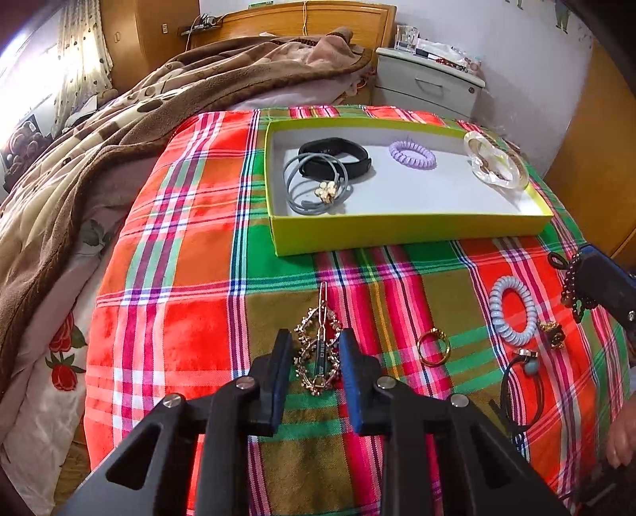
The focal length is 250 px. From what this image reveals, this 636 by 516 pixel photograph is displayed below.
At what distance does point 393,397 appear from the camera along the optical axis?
6.8 centimetres

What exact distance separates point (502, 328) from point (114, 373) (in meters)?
0.250

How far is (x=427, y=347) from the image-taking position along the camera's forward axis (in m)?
0.125

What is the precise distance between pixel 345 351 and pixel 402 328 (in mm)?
49

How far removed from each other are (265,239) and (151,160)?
1.044 ft

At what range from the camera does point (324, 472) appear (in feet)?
0.292

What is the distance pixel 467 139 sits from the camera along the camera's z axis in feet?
0.712

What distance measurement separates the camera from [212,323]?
12.8cm

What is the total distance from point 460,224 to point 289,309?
13.0 cm

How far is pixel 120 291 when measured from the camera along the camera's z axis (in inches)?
5.30

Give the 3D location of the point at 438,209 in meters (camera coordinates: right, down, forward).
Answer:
(0.106, -0.054, 0.185)

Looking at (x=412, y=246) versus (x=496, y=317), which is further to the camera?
(x=412, y=246)

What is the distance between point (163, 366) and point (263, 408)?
0.082m

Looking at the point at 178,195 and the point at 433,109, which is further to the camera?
the point at 433,109

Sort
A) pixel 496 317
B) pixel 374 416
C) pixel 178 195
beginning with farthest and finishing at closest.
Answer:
pixel 178 195
pixel 496 317
pixel 374 416

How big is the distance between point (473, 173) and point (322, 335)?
10.12 inches

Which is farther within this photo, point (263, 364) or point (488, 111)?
point (488, 111)

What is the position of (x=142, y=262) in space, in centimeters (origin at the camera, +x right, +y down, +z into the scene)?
(-12.8, -0.7, 14.9)

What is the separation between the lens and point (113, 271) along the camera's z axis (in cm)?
14.4

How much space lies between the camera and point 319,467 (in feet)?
0.297

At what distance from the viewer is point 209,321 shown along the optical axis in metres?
0.129

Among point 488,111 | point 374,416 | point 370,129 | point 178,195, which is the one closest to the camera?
point 374,416

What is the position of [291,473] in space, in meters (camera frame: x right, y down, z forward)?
(-0.011, 0.097, 0.088)
